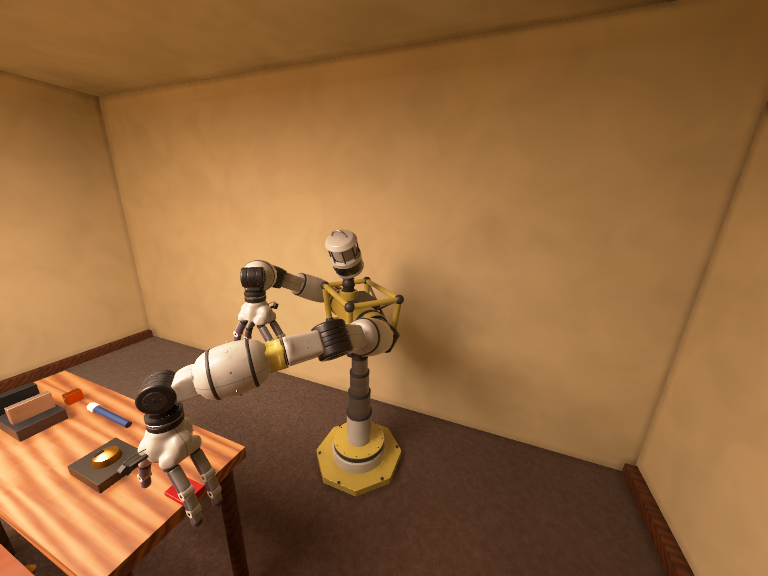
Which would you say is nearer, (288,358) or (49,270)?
(288,358)

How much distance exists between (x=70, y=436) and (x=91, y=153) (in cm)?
321.7

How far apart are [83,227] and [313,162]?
2.697m

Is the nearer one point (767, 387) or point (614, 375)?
point (767, 387)

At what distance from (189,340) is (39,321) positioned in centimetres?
124.1

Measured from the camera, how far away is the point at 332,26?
5.376 ft

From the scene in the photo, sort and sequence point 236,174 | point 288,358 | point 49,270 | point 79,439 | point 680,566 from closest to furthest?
point 288,358 → point 79,439 → point 680,566 → point 236,174 → point 49,270

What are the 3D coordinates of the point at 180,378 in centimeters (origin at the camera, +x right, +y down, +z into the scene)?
(-52.0, 23.1, 73.1)

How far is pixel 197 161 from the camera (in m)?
2.683

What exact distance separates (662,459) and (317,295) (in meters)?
2.292

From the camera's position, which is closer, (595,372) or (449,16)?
(449,16)

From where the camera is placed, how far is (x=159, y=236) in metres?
3.160

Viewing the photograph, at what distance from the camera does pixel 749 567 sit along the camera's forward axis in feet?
3.660

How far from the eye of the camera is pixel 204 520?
5.275 feet

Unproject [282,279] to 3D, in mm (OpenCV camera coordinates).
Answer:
(-575, -48, 1620)

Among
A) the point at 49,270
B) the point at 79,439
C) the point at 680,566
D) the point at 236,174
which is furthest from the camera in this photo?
the point at 49,270

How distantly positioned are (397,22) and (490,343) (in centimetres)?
207.4

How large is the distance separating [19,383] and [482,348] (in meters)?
4.177

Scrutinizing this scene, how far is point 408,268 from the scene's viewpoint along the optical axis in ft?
7.176

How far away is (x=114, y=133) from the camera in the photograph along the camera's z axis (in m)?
3.001

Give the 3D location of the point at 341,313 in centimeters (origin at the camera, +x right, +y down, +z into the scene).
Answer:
(-25.1, 15.0, 168.6)

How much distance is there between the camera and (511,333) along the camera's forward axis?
2.029 metres

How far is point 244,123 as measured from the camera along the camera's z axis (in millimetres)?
2390
